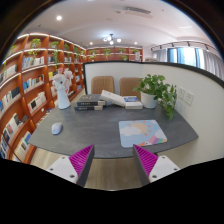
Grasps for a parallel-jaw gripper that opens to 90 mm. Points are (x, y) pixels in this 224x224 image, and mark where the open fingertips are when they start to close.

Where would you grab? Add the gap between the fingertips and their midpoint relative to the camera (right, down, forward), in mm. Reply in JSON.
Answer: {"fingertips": [[51, 129], [62, 127]], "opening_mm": 89, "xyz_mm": [-355, 110, 472]}

